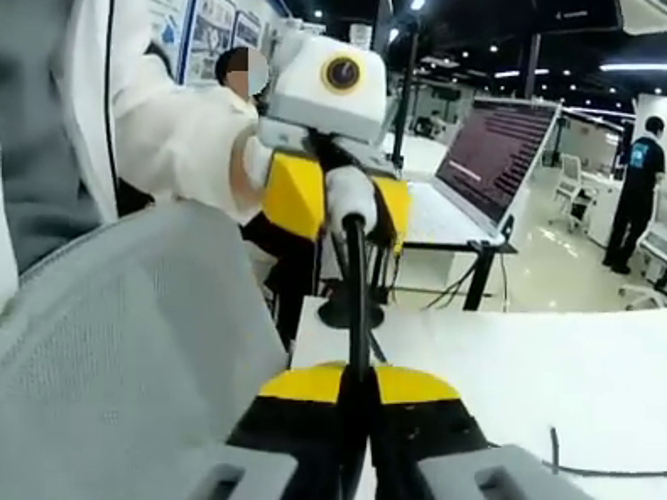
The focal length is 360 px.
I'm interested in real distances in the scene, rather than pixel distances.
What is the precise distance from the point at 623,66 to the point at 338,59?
5695mm

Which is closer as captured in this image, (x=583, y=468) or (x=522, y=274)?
(x=583, y=468)

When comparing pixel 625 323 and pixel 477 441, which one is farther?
pixel 625 323

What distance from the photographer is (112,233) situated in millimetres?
228

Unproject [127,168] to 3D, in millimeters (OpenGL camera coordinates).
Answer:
(-204, 73, -302)

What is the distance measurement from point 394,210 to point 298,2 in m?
4.966

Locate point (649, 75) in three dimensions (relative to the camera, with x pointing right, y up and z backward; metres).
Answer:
(4.785, 2.515, -3.309)

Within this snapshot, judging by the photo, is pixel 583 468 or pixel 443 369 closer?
pixel 583 468

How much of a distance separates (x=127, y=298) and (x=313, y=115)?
0.189m

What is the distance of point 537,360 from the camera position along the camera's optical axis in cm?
47.8

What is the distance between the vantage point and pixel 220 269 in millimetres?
354

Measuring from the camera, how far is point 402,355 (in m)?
0.485

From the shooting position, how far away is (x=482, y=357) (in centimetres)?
48.8

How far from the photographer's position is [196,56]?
7.444 ft

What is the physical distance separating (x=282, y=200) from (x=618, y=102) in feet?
21.202

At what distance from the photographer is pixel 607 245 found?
2.842 m

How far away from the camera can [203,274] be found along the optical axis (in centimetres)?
32.6

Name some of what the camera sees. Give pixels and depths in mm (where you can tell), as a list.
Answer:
- cable [358, 289]
- gland [352, 200]: 128 mm
